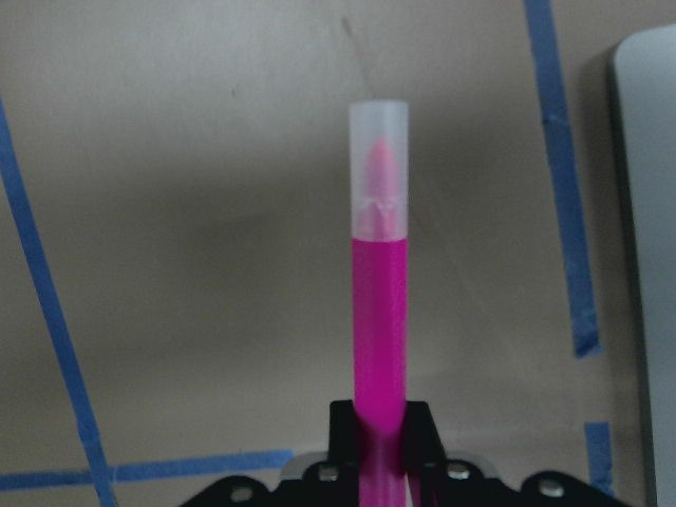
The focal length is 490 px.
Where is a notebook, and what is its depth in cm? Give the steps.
Pixel: (649, 211)
Edge pixels: (642, 32), (642, 450)
Apparent span = 450 − 32 = 418 px
Actual span ≈ 17.4 cm
Distance from the camera = focal length × actual span / apparent span = 490 × 17.4 / 418 = 20.4 cm
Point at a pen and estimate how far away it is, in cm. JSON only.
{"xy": [380, 316], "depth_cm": 13.6}
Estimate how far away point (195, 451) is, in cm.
24.4
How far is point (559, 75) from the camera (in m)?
0.194
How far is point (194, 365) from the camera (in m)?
0.236
